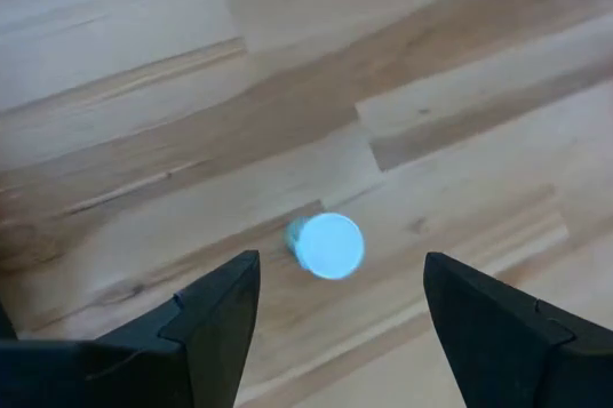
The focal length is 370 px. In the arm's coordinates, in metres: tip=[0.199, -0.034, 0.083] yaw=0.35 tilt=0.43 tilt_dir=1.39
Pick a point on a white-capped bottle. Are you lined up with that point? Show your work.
White-capped bottle: pixel (325, 245)
Going straight down, the gripper lands at: (318, 255)
Offset right in the picture ≈ 0.003 m
Offset up in the picture ≈ 0.004 m
Picture right, in the arm's axes = (cos(yaw), sin(yaw)) = (cos(0.35), sin(0.35)) = (0.939, 0.343)
Picture up, in the arm's axes = (-sin(yaw), cos(yaw)) = (-0.343, 0.939)
Move = offset right × picture right + offset up × picture up = 0.003 × (0.939, 0.343) + 0.004 × (-0.343, 0.939) = (0.001, 0.005) m
Goal = tip + move = (0.199, -0.034) + (0.001, 0.005) = (0.200, -0.029) m
Length of the move = √(0.001² + 0.005²) = 0.005 m
Lined up (within 0.02 m)? 0.005 < 0.02, so yes
